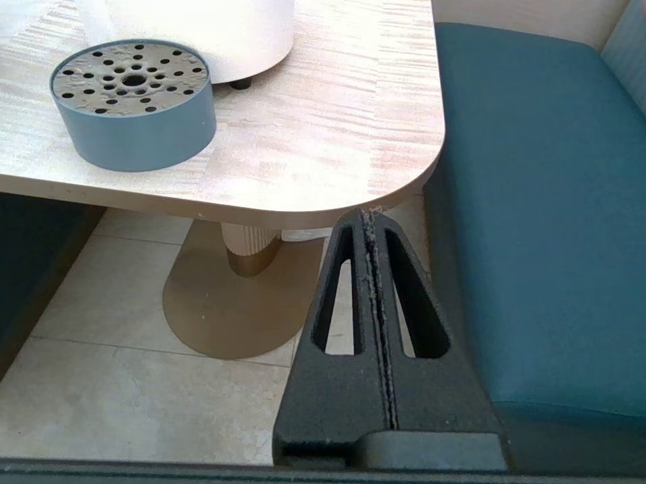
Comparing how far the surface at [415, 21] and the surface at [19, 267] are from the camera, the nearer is the surface at [415, 21].
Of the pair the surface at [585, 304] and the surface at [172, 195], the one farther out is the surface at [585, 304].
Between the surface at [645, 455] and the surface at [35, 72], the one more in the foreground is the surface at [35, 72].
